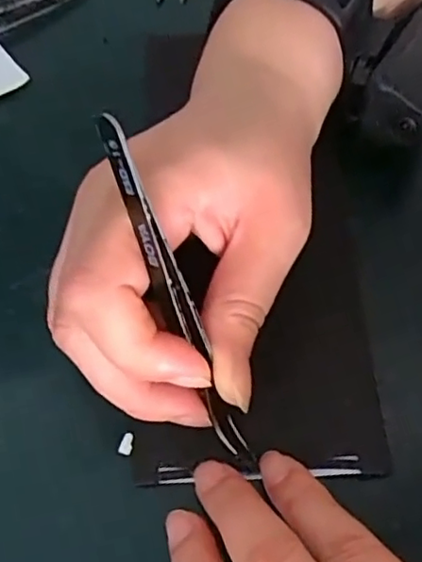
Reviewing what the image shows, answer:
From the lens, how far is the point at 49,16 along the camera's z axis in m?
0.35

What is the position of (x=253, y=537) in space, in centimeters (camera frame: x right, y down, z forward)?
(1.1, 6.8, 15.7)

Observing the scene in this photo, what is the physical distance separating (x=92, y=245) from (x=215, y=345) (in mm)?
48

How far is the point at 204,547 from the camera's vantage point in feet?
0.57

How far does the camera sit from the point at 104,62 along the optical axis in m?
0.34

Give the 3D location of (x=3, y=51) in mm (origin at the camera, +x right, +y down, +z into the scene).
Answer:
(-109, -118, 337)

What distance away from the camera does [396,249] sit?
0.994 ft

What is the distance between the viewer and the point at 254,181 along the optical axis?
0.651 feet

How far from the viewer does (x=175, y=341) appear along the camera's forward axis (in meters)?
0.18

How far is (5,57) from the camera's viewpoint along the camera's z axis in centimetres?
33.3

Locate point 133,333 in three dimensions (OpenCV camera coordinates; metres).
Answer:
(-0.021, 0.015, 0.170)

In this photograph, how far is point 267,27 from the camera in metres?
0.25

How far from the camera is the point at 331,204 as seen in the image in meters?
0.30

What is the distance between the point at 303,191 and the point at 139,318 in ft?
0.25

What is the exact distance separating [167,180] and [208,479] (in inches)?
3.71
